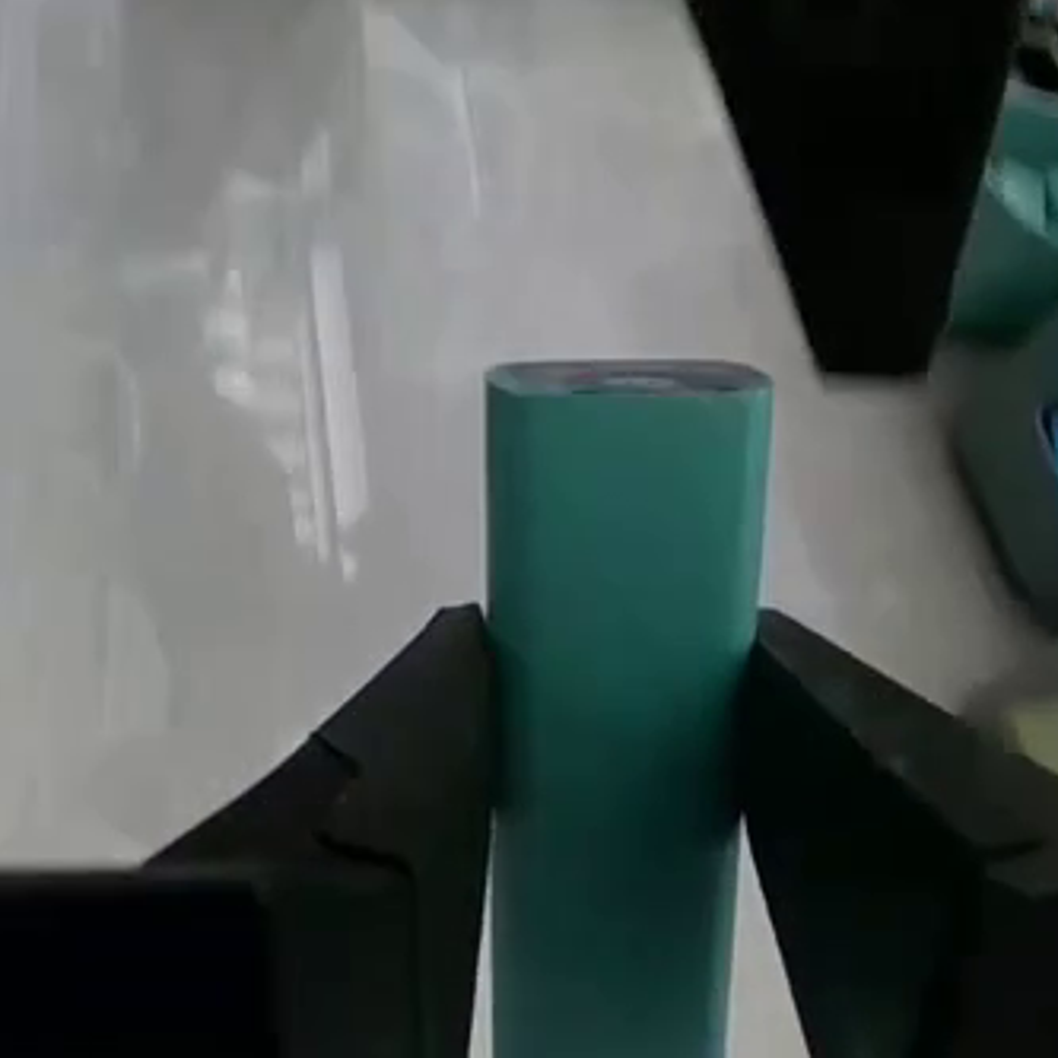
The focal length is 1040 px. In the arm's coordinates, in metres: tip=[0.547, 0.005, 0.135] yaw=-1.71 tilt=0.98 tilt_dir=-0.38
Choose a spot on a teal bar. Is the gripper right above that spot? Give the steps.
Teal bar: pixel (624, 551)
Spot straight below the gripper: (594, 668)
Error right in the picture ≈ -0.007 m, after correcting for the viewing angle (in raw pixels, the point is right of the landing spot)
Error up in the picture ≈ 0.000 m
Picture right, in the arm's axes = (cos(yaw), sin(yaw)) = (cos(-1.71), sin(-1.71)) = (-0.139, -0.990)
Picture up, in the arm's axes = (-sin(yaw), cos(yaw)) = (0.990, -0.139)
Move = error right × picture right + error up × picture up = -0.007 × (-0.139, -0.990) + 0.000 × (0.990, -0.139) = (0.001, 0.007) m
New position = tip + move = (0.547, 0.005) + (0.001, 0.007) = (0.548, 0.012) m
Length of the move = √(0.001² + 0.007²) = 0.007 m
Lined up (within 0.02 m)? 0.007 < 0.02, so yes
